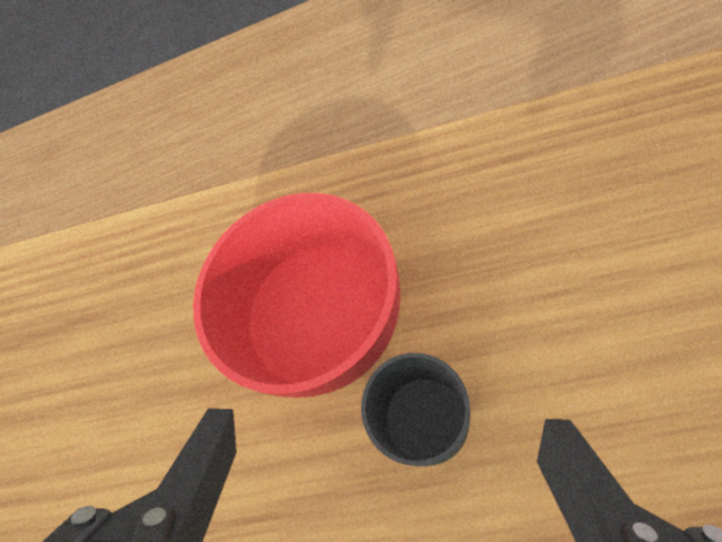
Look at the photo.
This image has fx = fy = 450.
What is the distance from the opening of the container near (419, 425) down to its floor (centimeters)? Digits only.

4.8

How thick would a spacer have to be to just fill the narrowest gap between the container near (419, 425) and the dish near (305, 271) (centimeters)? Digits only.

1.1

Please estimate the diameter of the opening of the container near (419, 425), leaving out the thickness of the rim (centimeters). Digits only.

4.2

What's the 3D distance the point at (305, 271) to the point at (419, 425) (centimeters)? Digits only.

11.9

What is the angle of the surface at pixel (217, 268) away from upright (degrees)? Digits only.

2

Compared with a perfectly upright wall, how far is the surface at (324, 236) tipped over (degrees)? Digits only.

16

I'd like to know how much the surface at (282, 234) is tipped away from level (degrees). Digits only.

80

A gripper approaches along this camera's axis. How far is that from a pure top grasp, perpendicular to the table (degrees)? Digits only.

27

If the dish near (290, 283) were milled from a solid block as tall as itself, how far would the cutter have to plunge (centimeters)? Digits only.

4.6

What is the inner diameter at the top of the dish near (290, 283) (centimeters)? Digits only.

10.4

